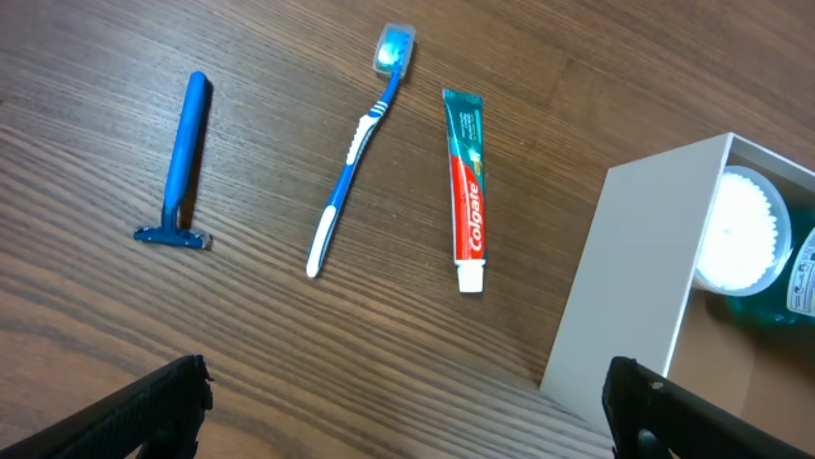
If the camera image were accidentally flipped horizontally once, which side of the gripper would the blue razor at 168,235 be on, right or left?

Right

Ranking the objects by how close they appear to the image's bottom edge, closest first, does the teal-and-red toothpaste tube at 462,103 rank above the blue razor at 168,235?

No

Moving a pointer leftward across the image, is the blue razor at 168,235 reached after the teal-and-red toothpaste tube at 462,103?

Yes

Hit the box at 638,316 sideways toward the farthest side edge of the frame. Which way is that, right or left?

Left

